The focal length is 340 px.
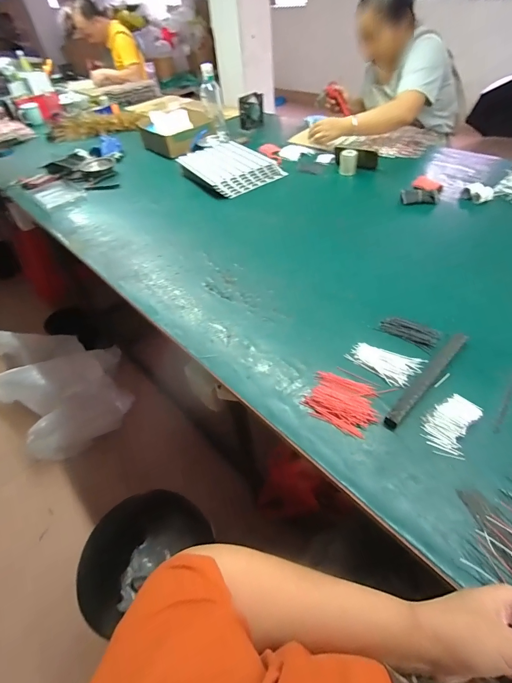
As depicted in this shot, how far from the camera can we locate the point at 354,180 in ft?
3.789

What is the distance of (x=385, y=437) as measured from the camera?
0.501 m

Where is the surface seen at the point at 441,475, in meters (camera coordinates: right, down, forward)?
(0.256, 0.185, 0.465)

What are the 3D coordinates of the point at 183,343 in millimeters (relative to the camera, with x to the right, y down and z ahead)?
(-144, 5, 667)

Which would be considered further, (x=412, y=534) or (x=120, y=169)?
(x=120, y=169)

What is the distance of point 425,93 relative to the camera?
122.1cm

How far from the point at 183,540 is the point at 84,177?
1376 mm

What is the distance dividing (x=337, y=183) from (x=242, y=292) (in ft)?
2.201

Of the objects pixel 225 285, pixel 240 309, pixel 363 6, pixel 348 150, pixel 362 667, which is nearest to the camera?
pixel 362 667

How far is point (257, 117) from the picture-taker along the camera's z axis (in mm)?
1595

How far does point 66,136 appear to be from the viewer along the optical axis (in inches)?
71.35

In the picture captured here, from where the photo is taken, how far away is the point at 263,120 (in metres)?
1.639

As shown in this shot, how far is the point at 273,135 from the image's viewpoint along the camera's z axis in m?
1.709

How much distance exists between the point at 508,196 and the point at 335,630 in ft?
3.646

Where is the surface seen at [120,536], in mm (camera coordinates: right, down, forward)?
(-334, 481, 830)

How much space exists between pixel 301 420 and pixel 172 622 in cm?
33.5

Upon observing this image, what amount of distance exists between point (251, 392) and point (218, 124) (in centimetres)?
140.1

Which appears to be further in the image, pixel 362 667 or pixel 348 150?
pixel 348 150

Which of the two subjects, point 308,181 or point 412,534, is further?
point 308,181

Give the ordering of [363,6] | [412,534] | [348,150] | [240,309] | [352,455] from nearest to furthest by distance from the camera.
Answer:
[412,534] → [352,455] → [240,309] → [348,150] → [363,6]

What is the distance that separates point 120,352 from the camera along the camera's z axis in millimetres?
1627

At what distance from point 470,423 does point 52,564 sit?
54.23 inches

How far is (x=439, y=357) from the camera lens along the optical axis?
1.928ft
